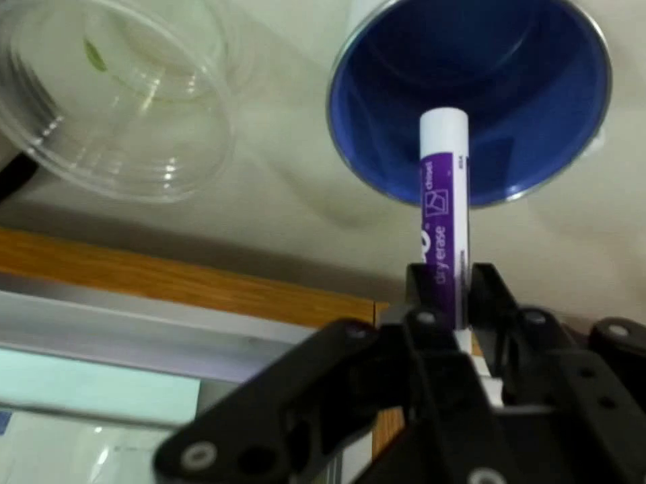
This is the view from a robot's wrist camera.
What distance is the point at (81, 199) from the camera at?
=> About 13.6 inches
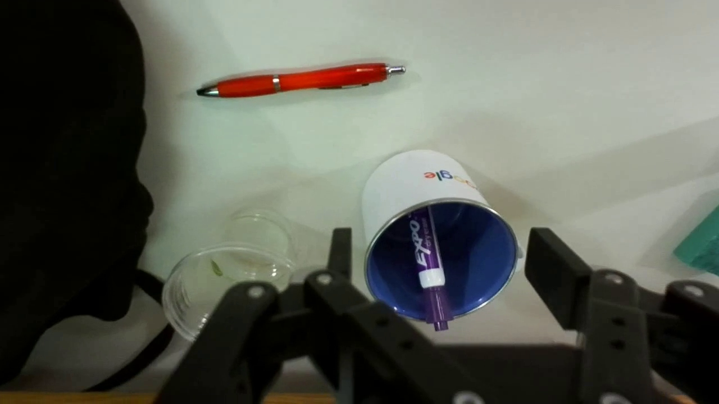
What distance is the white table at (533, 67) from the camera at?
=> About 11.2 inches
